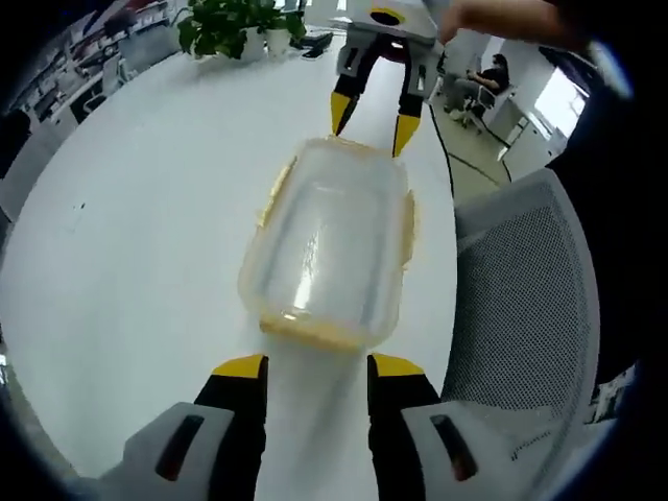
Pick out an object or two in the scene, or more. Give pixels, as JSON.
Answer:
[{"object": "container", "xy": [329, 242]}]

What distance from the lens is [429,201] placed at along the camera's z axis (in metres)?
0.283

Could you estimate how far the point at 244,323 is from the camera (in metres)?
0.182

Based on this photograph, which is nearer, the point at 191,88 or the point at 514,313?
the point at 514,313

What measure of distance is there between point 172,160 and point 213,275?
0.206m

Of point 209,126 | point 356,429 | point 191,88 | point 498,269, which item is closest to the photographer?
point 356,429

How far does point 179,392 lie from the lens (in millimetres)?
140

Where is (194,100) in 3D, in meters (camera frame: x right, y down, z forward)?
(-0.287, -0.326, 0.326)

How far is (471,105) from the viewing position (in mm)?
2029

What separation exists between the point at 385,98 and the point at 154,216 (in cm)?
50.8

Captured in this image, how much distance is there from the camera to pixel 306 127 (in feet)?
1.011

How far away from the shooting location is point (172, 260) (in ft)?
0.631

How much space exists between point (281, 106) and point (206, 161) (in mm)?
177

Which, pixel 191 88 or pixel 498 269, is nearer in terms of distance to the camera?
pixel 498 269

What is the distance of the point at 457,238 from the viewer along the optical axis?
0.290 metres

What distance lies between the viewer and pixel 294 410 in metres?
0.155

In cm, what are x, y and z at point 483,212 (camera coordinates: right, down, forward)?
(22.0, -5.7, 25.3)

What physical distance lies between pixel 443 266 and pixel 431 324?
0.073 m
